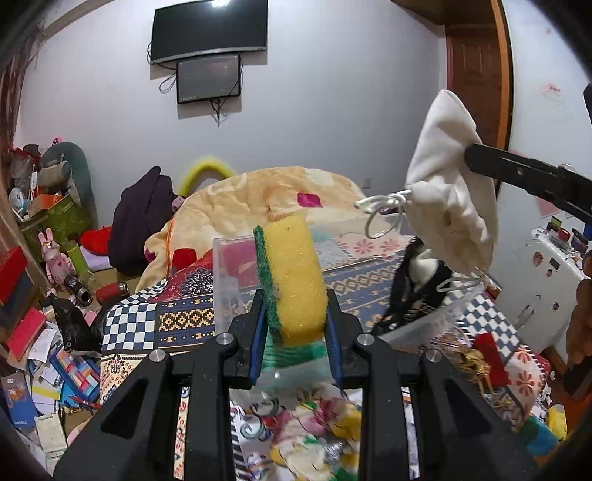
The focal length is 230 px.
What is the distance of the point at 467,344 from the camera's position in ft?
0.639

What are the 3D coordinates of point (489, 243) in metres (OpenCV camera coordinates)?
(0.122, 0.003, 0.105)

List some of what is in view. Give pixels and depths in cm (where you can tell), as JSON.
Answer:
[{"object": "patterned quilt", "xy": [177, 318], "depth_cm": 23.7}, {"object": "white fridge", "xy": [547, 281]}, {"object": "clear plastic box", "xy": [236, 281]}]

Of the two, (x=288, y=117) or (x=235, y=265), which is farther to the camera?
(x=288, y=117)

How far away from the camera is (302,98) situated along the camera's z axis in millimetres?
1345

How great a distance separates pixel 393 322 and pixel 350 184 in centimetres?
79.8

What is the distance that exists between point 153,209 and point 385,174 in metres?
1.843

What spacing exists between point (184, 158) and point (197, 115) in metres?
0.295

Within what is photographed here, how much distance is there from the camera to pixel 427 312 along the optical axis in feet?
0.561

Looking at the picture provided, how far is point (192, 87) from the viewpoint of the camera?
1.027 metres

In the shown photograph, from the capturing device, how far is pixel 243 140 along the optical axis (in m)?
1.382

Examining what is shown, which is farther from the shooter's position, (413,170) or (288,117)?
(288,117)

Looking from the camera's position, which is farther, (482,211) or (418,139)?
(418,139)

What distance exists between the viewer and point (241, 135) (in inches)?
53.68

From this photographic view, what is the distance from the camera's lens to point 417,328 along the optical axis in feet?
0.500

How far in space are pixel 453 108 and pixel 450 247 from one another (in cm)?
8.7

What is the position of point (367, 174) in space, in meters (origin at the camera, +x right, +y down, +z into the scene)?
(0.606, -0.549, 1.833)

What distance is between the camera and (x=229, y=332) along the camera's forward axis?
0.280ft
